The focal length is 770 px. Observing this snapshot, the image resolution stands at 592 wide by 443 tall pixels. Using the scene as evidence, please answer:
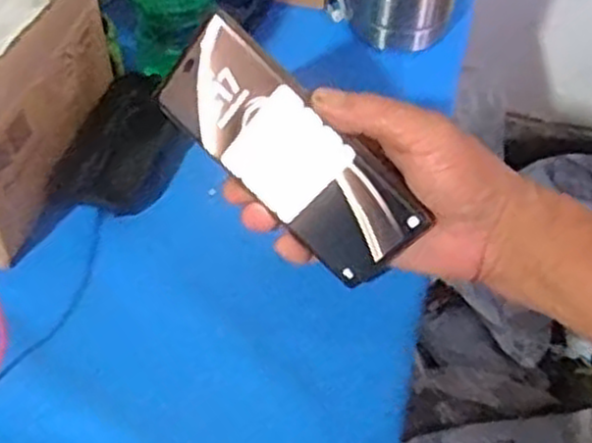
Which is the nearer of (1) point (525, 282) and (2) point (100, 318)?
(1) point (525, 282)

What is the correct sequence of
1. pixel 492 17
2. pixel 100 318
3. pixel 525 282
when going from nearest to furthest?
pixel 525 282, pixel 100 318, pixel 492 17

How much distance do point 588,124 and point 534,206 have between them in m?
0.64

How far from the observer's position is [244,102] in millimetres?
429

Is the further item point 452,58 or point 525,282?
point 452,58

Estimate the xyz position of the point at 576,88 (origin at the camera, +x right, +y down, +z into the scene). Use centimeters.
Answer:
(33.5, -15.9, 94.6)

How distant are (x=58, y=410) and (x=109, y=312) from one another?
0.219ft

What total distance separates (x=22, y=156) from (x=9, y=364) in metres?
0.12

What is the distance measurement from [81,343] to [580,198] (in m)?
0.74

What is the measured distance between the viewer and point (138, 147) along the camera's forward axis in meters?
0.50

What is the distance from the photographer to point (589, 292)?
398 millimetres

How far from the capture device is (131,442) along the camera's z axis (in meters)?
0.42

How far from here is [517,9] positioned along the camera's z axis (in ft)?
2.92

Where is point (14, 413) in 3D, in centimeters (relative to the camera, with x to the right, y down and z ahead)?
(-15.9, 10.8, 42.4)

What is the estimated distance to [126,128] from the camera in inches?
19.72

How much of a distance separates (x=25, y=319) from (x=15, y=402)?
52 millimetres

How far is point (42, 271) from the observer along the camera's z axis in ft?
1.55

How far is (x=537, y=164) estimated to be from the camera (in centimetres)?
99.2

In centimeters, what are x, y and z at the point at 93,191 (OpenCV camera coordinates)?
(-13.1, -1.9, 49.5)

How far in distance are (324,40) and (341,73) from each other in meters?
0.03

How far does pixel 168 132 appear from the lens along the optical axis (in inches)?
19.84

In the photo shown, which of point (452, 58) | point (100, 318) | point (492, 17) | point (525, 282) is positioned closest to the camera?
point (525, 282)
